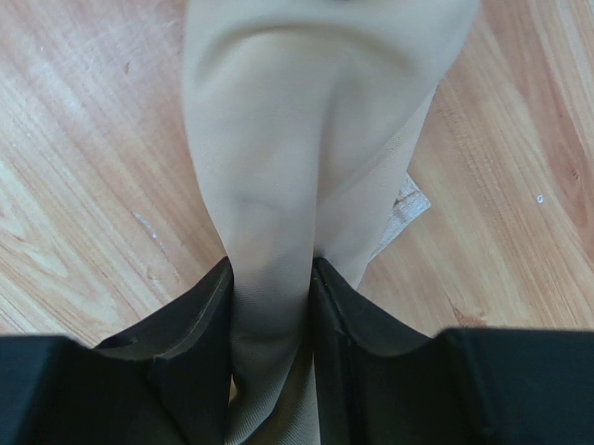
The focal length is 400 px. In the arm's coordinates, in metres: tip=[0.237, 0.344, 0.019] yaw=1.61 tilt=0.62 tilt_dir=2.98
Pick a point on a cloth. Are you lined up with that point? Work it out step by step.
Cloth: pixel (312, 73)
Spot straight below the gripper: (271, 267)
Gap right in the picture ≈ 0.012 m
Gap up in the picture ≈ 0.068 m
Picture right, in the arm's axes = (cos(yaw), sin(yaw)) = (cos(1.61), sin(1.61)) = (-0.039, 0.999)
Picture up, in the arm's axes = (-sin(yaw), cos(yaw)) = (-0.999, -0.039)
Move = gap right × picture right + gap up × picture up = 0.012 × (-0.039, 0.999) + 0.068 × (-0.999, -0.039) = (-0.068, 0.009) m
Goal = tip + move = (0.237, 0.344) + (-0.068, 0.009) = (0.169, 0.353) m
Distance to move = √((-0.068)² + 0.009²) = 0.069 m
Lined up (within 0.02 m)? 0.069 ≥ 0.02, so no
